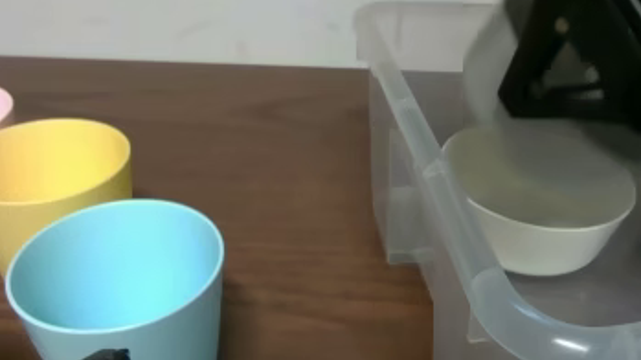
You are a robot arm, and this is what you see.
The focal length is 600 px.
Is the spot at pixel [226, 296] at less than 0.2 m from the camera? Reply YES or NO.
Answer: NO
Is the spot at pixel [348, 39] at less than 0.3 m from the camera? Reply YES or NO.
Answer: NO
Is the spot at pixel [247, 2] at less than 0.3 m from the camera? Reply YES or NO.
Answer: NO
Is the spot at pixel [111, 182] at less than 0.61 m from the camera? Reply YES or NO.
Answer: YES
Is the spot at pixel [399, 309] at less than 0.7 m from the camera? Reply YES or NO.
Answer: YES
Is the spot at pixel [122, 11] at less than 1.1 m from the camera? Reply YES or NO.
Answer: YES
